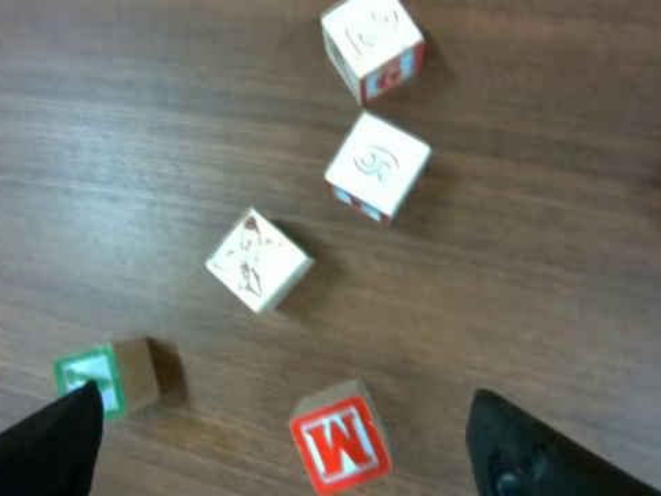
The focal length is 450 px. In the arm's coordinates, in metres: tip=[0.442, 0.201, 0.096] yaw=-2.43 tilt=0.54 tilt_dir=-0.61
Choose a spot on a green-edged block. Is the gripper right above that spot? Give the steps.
Green-edged block: pixel (91, 365)
Where the gripper would land: (321, 348)
Offset right in the image ≈ -0.092 m
Offset up in the image ≈ -0.005 m
Image right, in the arm's axes = (cos(yaw), sin(yaw)) = (cos(-2.43), sin(-2.43)) = (-0.757, -0.653)
Image up, in the arm's axes = (-sin(yaw), cos(yaw)) = (0.653, -0.757)
Move = offset right · image right + offset up · image up = -0.092 · (-0.757, -0.653) + (-0.005) · (0.653, -0.757) = (0.066, 0.064) m
New position = tip + move = (0.442, 0.201) + (0.066, 0.064) = (0.508, 0.265) m
Distance to move = √(0.066² + 0.064²) = 0.092 m
Lined up (within 0.02 m)? 0.092 ≥ 0.02, so no
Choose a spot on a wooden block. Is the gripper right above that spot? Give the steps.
Wooden block: pixel (339, 434)
Where the gripper would land: (321, 348)
Offset right in the image ≈ 0.008 m
Offset up in the image ≈ -0.027 m
Image right, in the arm's axes = (cos(yaw), sin(yaw)) = (cos(-2.43), sin(-2.43)) = (-0.757, -0.653)
Image up, in the arm's axes = (-sin(yaw), cos(yaw)) = (0.653, -0.757)
Move = offset right · image right + offset up · image up = 0.008 · (-0.757, -0.653) + (-0.027) · (0.653, -0.757) = (-0.024, 0.015) m
New position = tip + move = (0.442, 0.201) + (-0.024, 0.015) = (0.418, 0.216) m
Distance to move = √((-0.024)² + 0.015²) = 0.028 m
Lined up (within 0.02 m)? 0.028 ≥ 0.02, so no
